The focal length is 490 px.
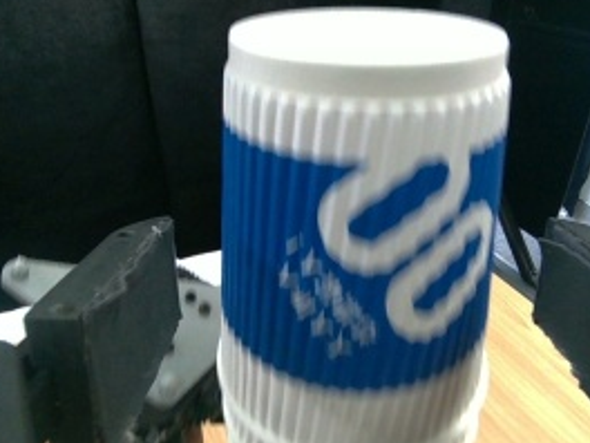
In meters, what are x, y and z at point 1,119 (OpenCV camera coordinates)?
(-0.639, -0.222, 1.076)

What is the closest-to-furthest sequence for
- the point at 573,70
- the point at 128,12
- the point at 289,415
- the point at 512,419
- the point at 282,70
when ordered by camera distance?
the point at 282,70
the point at 289,415
the point at 512,419
the point at 128,12
the point at 573,70

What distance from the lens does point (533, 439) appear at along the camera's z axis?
436mm

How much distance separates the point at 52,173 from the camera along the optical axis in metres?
1.18

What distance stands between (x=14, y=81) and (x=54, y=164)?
20.5 cm

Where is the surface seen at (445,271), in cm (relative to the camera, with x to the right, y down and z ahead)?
(3.0, 1.0, 9.4)

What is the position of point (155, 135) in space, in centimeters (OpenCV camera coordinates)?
(-35.7, -22.1, 125.9)

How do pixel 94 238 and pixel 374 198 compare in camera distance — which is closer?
pixel 374 198

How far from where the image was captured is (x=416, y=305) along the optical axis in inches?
3.72

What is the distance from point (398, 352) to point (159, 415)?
13.3cm

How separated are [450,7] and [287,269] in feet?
4.87

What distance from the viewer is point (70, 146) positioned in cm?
117.2

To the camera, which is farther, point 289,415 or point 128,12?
point 128,12

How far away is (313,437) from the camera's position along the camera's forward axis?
104 millimetres

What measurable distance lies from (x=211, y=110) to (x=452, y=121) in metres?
1.26

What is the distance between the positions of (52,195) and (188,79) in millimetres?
440

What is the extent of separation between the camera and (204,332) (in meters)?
0.19

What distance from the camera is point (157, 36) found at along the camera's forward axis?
115.2 centimetres

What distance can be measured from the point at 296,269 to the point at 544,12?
59.70 inches

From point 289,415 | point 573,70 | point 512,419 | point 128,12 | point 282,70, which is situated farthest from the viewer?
point 573,70

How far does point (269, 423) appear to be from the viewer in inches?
4.26

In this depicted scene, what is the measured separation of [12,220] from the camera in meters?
1.20

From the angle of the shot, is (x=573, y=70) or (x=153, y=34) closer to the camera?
(x=153, y=34)
